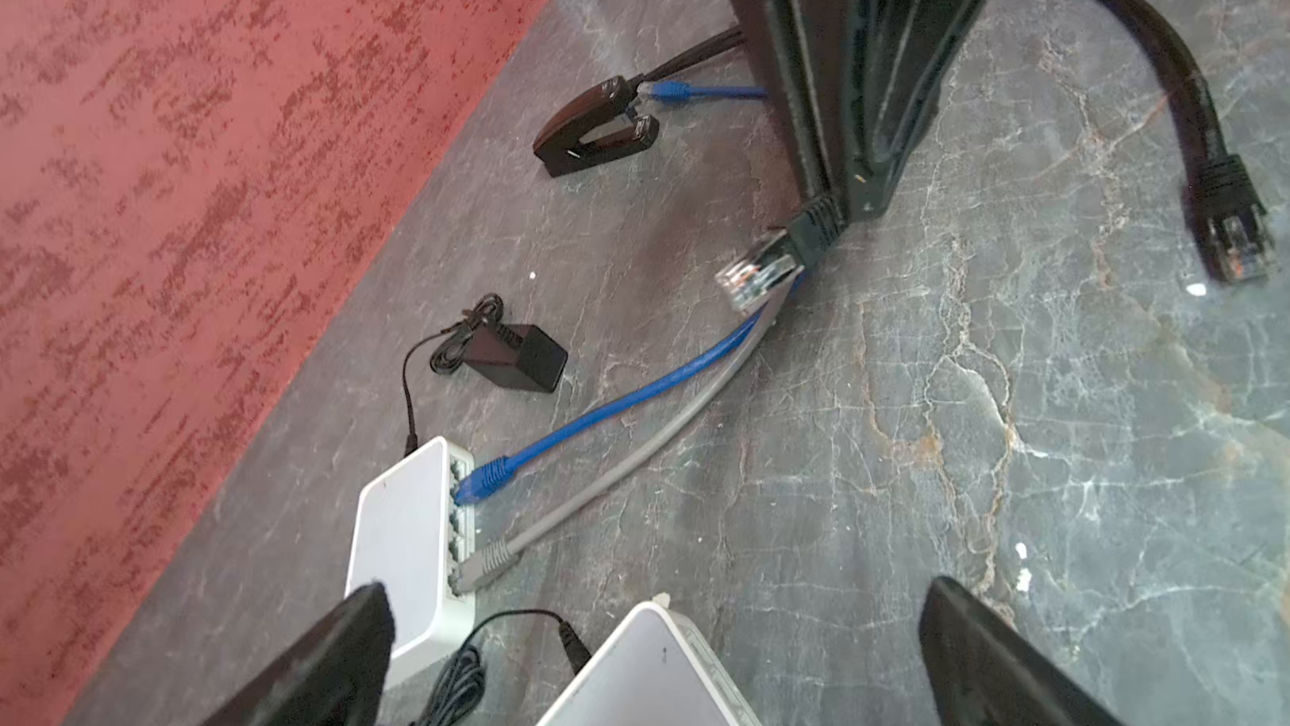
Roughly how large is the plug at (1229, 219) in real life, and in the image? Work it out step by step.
Actual span ≈ 4.2 cm
Edges: (1212, 161), (1248, 279)
Span in pixels = √((1248 - 1212)² + (279 - 161)²) = 123 px
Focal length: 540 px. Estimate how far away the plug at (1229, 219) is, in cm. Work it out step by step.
Depth = focal length × actual span / span in pixels = 540 × 4.2 / 123 = 18.4 cm
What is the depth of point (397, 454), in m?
0.364
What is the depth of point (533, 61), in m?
0.640
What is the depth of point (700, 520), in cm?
22.5
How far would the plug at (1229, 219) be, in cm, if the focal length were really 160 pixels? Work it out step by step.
Depth = focal length × actual span / span in pixels = 160 × 4.2 / 123 = 5.5 cm
